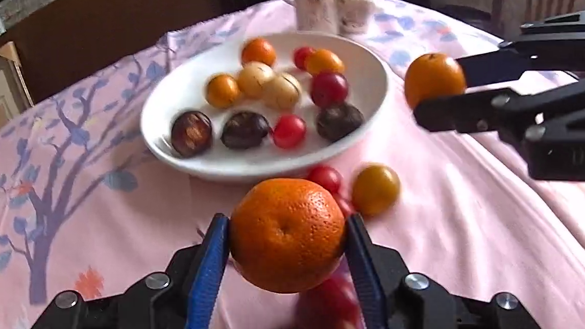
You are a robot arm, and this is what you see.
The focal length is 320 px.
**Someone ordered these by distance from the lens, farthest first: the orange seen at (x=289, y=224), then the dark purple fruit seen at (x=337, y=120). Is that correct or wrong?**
wrong

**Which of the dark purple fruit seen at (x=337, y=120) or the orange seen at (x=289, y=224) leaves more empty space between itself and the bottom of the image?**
the dark purple fruit

